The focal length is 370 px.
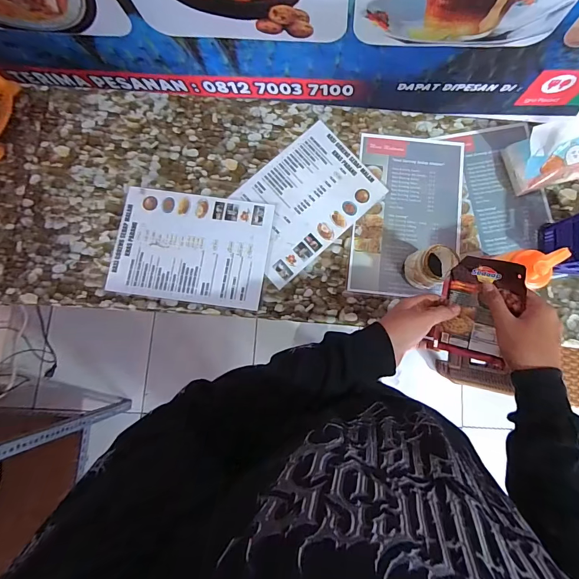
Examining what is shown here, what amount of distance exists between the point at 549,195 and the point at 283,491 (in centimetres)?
74.3

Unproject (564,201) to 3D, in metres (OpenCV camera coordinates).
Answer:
(0.561, -0.178, 0.667)

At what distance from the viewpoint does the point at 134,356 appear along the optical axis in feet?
5.23

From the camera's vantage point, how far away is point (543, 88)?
1.12 metres

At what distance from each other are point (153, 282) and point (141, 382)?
954mm

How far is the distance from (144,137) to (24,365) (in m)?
1.09

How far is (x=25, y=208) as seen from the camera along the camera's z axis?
0.80 meters

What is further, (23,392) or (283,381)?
(23,392)

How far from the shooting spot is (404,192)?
71.0 cm

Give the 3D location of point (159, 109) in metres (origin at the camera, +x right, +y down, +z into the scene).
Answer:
(-0.268, -0.382, 0.781)

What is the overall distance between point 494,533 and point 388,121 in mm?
695

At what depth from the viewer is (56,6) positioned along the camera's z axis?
994mm

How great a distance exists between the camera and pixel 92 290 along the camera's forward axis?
774mm

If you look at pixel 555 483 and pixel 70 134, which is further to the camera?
pixel 70 134

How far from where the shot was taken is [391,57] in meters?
1.03

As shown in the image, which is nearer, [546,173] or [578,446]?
[578,446]

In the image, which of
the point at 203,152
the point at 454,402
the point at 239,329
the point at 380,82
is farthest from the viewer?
the point at 239,329

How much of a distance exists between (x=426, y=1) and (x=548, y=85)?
633 mm

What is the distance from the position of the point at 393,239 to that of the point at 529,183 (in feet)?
0.90

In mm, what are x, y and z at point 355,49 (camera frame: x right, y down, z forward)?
(201, -722, 1012)

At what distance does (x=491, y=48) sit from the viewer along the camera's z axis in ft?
3.13

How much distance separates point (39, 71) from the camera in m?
1.34

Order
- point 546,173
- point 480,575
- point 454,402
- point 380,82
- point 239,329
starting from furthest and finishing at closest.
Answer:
point 239,329 → point 454,402 → point 380,82 → point 546,173 → point 480,575
